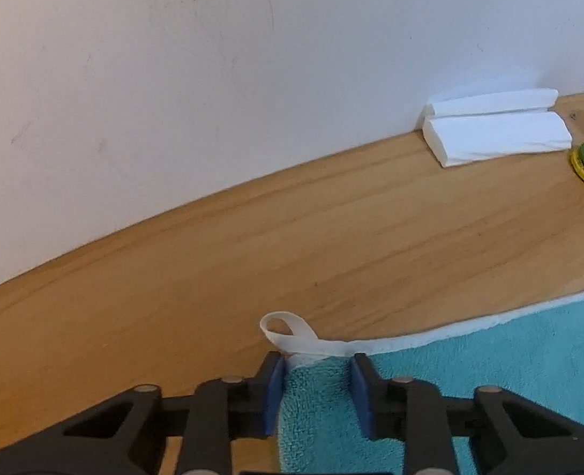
How far off is the white wall @ (x=210, y=31) from whoever took this picture? Answer in centimetres. No need to be exact.
~16 cm
Compute the depth of the wooden table @ (x=157, y=284) in camera coordinates. Answer in centimetres. No need to be exact.
~19 cm
Figure out whether the towel @ (x=559, y=352) or the surface at (x=73, y=468) is nearer the camera.
the surface at (x=73, y=468)
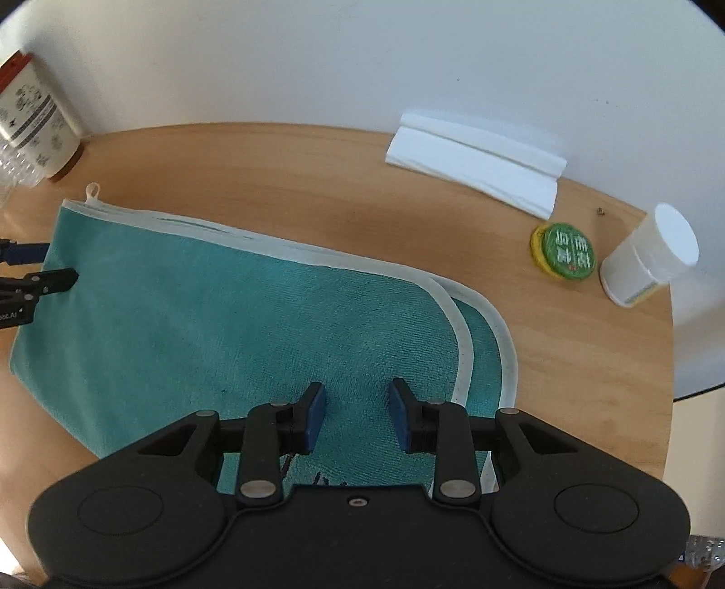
How far off is the towel @ (x=236, y=326) from whoever took this picture? Answer in centimetres. No need to be exact.
~18 cm
Compute the depth of the surface at (x=260, y=386) in camera coordinates. Answer in centimetres. No need to be exact.
~17 cm
Figure out whether the surface at (x=554, y=192) or the surface at (x=646, y=261) is nearer the camera.
the surface at (x=646, y=261)
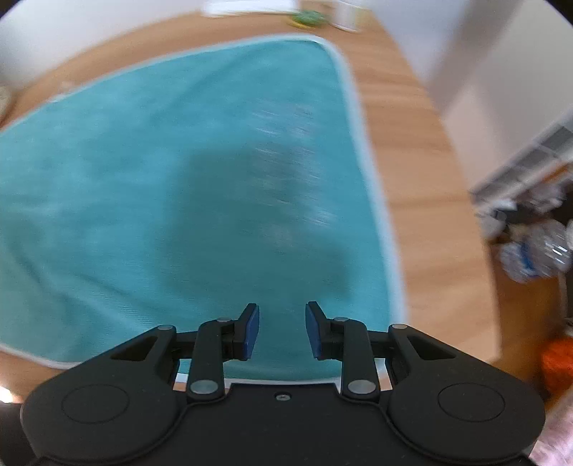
How far off is the wooden table @ (x=422, y=201) from whoever took this picture? Answer in centimetres. No need to be exact.
~22 cm
Compute the depth of the teal towel @ (x=178, y=171) in camera coordinates. Answer in centimetres. No need to be exact.
~18 cm
Figure out whether the surface at (x=466, y=272) or the surface at (x=284, y=323) is nearer the camera.
the surface at (x=284, y=323)
